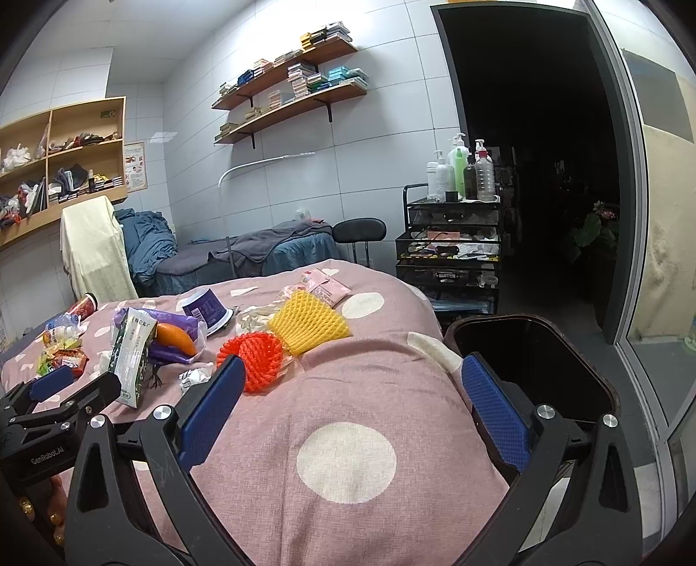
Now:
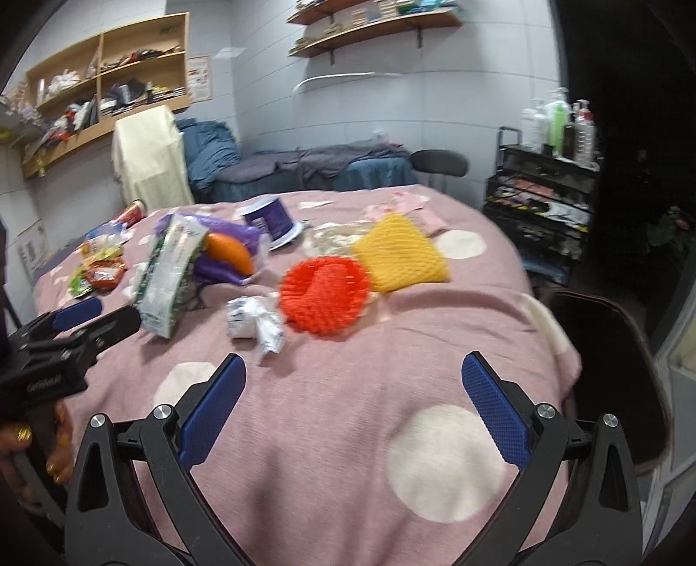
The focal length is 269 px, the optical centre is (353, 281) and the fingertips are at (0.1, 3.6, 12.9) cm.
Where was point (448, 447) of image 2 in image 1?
[344, 451]
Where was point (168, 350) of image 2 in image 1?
[137, 417]
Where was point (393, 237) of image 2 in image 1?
[300, 311]
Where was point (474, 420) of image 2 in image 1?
[366, 430]
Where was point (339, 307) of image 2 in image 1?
[260, 369]
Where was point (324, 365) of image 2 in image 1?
[251, 410]
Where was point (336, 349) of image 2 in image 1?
[261, 400]
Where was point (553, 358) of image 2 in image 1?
[447, 376]
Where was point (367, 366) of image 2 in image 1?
[280, 406]
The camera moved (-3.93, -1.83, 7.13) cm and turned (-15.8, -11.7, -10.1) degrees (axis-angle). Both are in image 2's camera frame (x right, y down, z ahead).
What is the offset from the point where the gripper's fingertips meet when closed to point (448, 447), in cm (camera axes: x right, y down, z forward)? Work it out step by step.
Same point in image 1: (344, 451)
Lens distortion: noticeable, but triangulation still works here
Without the rotation = (344, 451) rotated by (15.8, 11.7, 10.1) degrees = (377, 362)
Disparity in y = 362 - 447 = -85 px
Pixels from centre = 362 - 281 = 81 px
Depth = (focal length * move down - pixels from centre * move ahead) / disparity = (269 * (-1.83) - 81 * 7.13) / (-85) = (-492.27 - 577.53) / (-85) = -1069.8 / (-85) = 12.6 cm
Right of the camera: about 5.5 cm
Down from the camera: about 9.6 cm
From the fingertips = (right, down, depth) - fingertips = (5.5, 9.6, 12.6) - (0.1, 3.6, 12.9) = (5.4, 6.0, -0.3) cm
Is that point where the fingertips would close? no
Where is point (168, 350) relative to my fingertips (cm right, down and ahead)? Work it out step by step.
Same point in image 1: (137, 417)
Lens distortion: too large to triangulate
Depth: about 20.7 cm
Right of the camera: about -17.8 cm
Down from the camera: about 6.7 cm
From the fingertips = (right, down, depth) - fingertips = (-17.8, 6.7, 20.7) - (0.1, 3.6, 12.9) = (-17.9, 3.1, 7.8) cm
Is that point where the fingertips would close? no
